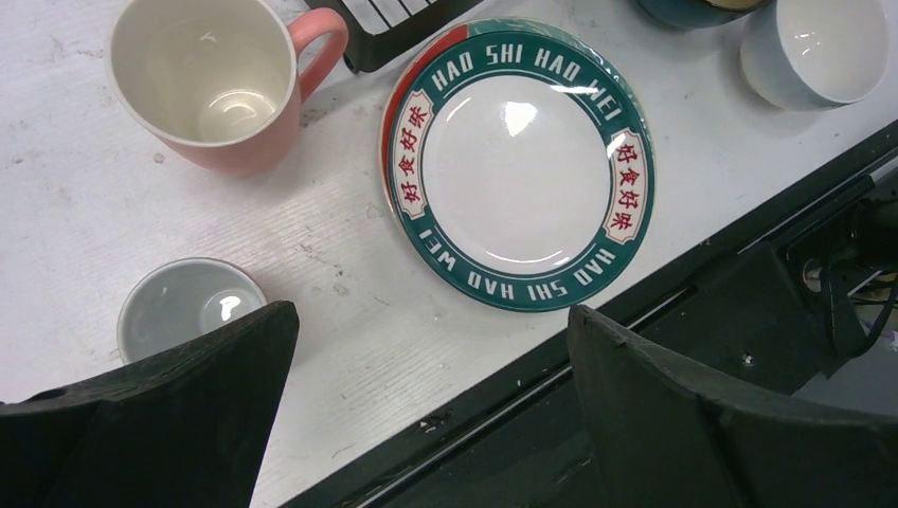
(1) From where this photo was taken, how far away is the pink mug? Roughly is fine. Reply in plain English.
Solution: The distance from the camera to the pink mug is 25 centimetres.
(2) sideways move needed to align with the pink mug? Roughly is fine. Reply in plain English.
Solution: To line the gripper up with the pink mug, it needs to move 13 centimetres left.
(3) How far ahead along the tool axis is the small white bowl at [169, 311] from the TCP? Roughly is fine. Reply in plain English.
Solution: Projected onto the approach axis, the distance from the fingertips to the small white bowl at [169, 311] comes to 5 centimetres.
